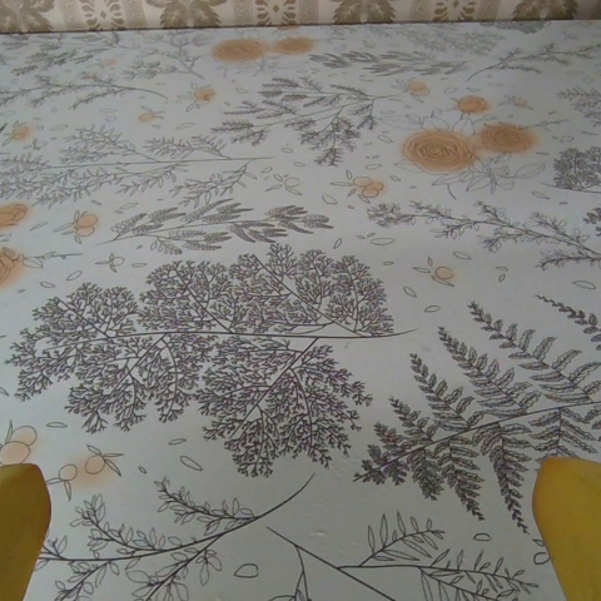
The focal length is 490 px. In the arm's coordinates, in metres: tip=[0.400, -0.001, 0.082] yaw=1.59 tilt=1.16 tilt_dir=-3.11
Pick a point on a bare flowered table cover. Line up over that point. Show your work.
Bare flowered table cover: at (257, 188)
Where the gripper would land: (300, 571)
Error right in the picture ≈ -0.017 m
Error up in the picture ≈ 0.181 m
Picture right, in the arm's axes = (cos(yaw), sin(yaw)) = (cos(1.59), sin(1.59)) = (-0.019, 1.000)
Picture up, in the arm's axes = (-sin(yaw), cos(yaw)) = (-1.000, -0.019)
Move = error right × picture right + error up × picture up = -0.017 × (-0.019, 1.000) + 0.181 × (-1.000, -0.019) = (-0.181, -0.020) m
Goal = tip + move = (0.400, -0.001) + (-0.181, -0.020) = (0.219, -0.021) m
Distance to move = √((-0.181)² + (-0.020)²) = 0.182 m
Lined up before moving (within 0.02 m)? 0.182 ≥ 0.02, so no
